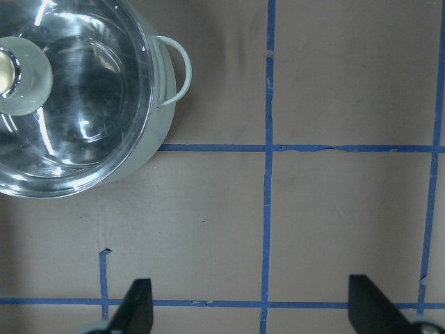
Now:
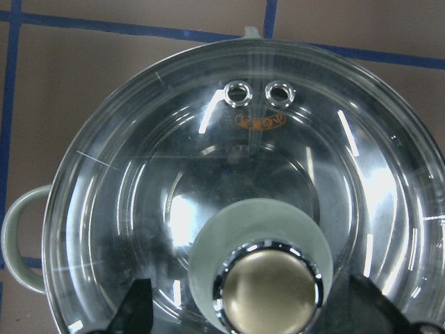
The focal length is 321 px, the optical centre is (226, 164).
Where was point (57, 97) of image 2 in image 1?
out of view
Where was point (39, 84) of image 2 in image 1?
out of view
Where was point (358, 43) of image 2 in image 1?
out of view
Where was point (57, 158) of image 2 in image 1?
out of view
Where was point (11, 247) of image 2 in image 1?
out of view
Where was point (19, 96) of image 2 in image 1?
out of view
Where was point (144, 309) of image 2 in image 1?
on the gripper
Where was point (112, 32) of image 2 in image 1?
out of view
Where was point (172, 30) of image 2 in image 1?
out of view
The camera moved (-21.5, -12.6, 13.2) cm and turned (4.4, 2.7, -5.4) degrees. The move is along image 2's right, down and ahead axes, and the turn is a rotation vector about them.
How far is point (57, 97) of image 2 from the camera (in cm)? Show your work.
Match in image 1: out of view, so can't triangulate
Depth by eye ≈ 30.8 cm
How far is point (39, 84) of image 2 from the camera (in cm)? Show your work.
Match in image 1: out of view, so can't triangulate
Depth by eye ≈ 30.7 cm
